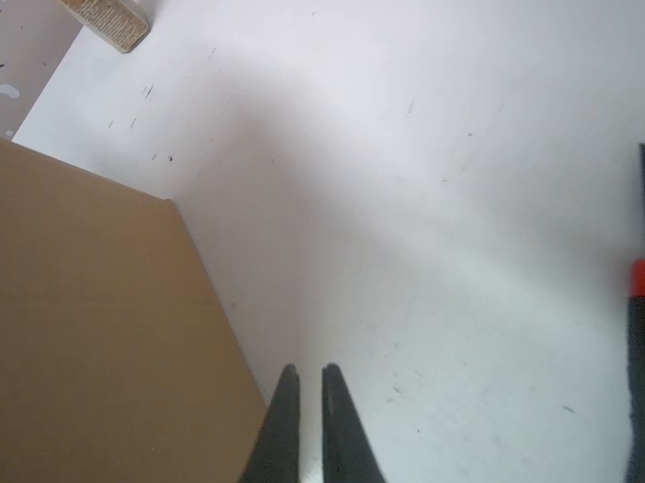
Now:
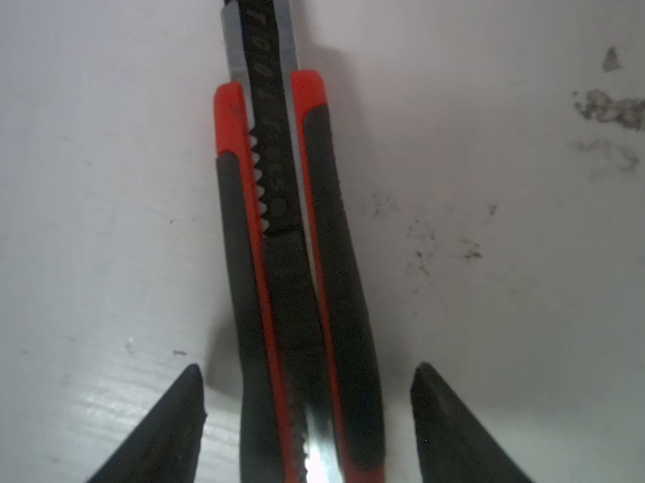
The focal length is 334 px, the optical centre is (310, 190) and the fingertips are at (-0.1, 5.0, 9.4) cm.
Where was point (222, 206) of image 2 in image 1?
[630, 328]
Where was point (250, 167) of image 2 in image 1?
out of view
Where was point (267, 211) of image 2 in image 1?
out of view
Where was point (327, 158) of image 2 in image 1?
out of view
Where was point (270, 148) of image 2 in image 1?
out of view
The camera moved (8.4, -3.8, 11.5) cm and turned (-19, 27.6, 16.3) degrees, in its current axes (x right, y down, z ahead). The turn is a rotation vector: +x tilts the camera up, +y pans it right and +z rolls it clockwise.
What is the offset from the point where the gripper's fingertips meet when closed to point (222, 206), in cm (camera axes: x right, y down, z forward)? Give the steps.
Match in image 1: (630, 328)
Lens distortion: small
Without the rotation = (630, 328) rotated by (19, -27.6, -16.3) degrees = (406, 143)
Parallax in x = 406 - 222 = 184 px
Pixels from centre = 406 - 310 = 96 px
Depth = (focal length * move right - pixels from centre * move ahead) / parallax = (334 * 8.4 - 96 * 11.5) / 184 = (2805.6 - 1104) / 184 = 1701.6 / 184 = 9.2 cm
Right of the camera = (x - centre x) * depth / focal length = (222 - 310) * 9.2 / 334 = -2.4 cm
Down from the camera = (y - centre y) * depth / focal length = (206 - 190) * 9.2 / 334 = 0.4 cm
From the fingertips = (right, down, depth) - fingertips = (-2.4, 0.4, 9.2) - (-0.1, 5.0, 9.4) = (-2.3, -4.6, -0.2) cm
If I closed now, would that point be between the fingertips? no
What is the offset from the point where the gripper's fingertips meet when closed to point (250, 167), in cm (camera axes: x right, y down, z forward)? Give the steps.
Match in image 1: out of view, so can't triangulate
Depth: about 8.7 cm
Right of the camera = (x - centre x) * depth / focal length = (250 - 310) * 8.7 / 334 = -1.6 cm
Down from the camera = (y - centre y) * depth / focal length = (167 - 190) * 8.7 / 334 = -0.6 cm
From the fingertips = (right, down, depth) - fingertips = (-1.6, -0.6, 8.7) - (-0.1, 5.0, 9.4) = (-1.5, -5.6, -0.7) cm
If I closed now, would that point be between the fingertips? no
